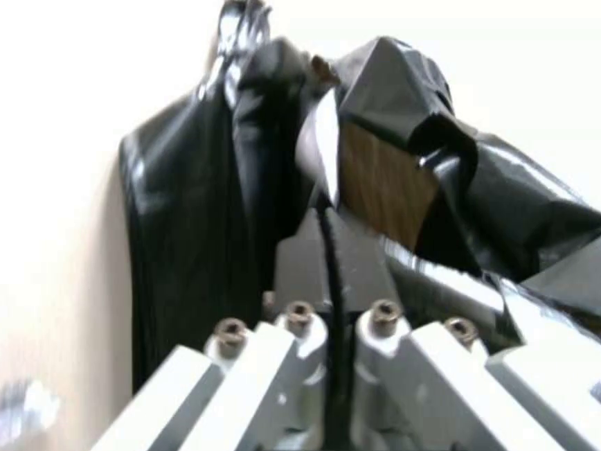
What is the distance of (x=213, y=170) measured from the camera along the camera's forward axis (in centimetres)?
34.0

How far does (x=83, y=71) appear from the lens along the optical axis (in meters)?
0.31

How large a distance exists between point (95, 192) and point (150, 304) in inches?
4.27

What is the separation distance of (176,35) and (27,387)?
300 mm

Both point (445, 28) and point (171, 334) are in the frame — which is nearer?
point (171, 334)

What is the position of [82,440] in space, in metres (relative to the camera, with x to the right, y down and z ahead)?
(-0.227, 0.169, 0.344)

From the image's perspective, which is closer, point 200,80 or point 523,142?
point 200,80

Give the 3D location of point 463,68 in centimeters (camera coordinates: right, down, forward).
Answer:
(28.1, -20.3, 58.9)

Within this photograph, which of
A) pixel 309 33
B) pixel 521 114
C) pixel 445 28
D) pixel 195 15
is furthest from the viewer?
pixel 521 114

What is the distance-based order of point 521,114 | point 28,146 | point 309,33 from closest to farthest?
1. point 28,146
2. point 309,33
3. point 521,114

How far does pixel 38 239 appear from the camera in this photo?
0.31 meters

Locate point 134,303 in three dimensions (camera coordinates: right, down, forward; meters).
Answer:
(-0.148, 0.052, 0.296)

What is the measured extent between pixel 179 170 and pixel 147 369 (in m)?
0.14

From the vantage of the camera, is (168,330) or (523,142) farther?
(523,142)

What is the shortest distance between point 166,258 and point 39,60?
0.578ft

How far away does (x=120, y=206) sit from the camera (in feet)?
1.12

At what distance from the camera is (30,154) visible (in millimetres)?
299

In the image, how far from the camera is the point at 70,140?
12.37 inches

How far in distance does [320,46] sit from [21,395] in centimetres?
43.6

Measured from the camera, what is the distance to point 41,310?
12.42 inches

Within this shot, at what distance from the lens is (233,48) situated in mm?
360

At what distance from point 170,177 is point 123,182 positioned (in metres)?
0.04

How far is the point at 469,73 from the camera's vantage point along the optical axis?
59.9 cm
